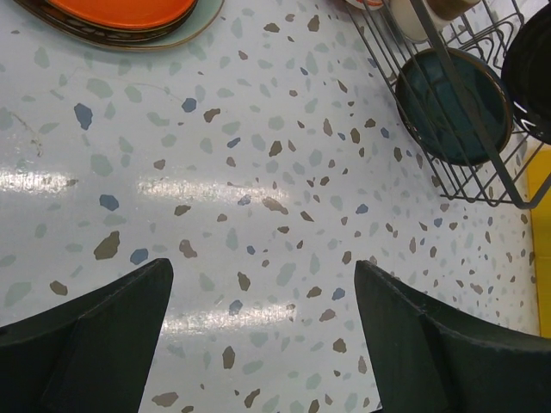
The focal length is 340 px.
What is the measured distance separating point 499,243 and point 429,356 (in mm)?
544

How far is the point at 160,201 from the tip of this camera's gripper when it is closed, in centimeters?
17.9

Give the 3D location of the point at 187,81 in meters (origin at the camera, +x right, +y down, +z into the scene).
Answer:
(-0.088, -0.121, 0.314)

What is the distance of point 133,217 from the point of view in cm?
28.4

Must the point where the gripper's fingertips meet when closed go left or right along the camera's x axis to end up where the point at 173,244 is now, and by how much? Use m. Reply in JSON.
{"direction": "left", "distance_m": 0.087}

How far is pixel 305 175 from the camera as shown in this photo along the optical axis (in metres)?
0.366

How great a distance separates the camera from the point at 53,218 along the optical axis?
0.845ft

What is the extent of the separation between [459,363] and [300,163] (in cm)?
31.3

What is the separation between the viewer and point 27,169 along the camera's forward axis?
0.827 feet

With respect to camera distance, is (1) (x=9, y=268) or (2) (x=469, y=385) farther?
(1) (x=9, y=268)

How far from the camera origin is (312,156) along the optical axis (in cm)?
37.3

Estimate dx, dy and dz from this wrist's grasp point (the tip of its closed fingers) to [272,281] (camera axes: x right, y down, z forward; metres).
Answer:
(0.000, 0.049, 0.190)

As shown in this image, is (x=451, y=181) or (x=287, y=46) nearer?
(x=287, y=46)

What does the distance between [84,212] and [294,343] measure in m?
0.231

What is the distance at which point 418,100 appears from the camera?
388 millimetres

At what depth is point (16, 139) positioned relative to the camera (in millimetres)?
251

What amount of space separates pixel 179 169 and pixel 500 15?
2.014 feet

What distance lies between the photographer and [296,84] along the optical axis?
0.371m

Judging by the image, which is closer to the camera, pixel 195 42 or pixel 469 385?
pixel 469 385

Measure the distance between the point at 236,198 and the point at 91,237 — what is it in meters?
0.129

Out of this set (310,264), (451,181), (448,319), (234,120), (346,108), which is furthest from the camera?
(451,181)

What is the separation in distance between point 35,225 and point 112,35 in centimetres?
15.8

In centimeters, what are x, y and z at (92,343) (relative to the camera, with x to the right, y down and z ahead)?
(-4.8, 3.4, 8.5)

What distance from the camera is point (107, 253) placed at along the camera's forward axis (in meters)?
0.273

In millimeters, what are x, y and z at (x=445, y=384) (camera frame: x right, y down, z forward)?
(33, 35, 67)

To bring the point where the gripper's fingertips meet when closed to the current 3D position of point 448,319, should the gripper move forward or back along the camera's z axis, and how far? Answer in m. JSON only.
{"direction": "back", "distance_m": 0.068}

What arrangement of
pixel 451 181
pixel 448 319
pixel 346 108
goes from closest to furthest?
pixel 448 319 < pixel 346 108 < pixel 451 181
